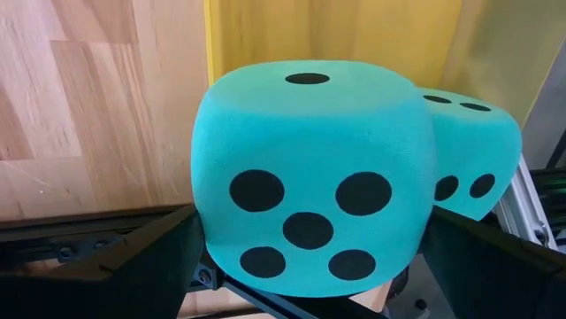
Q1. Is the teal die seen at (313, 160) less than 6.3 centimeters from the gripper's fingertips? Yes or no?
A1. yes

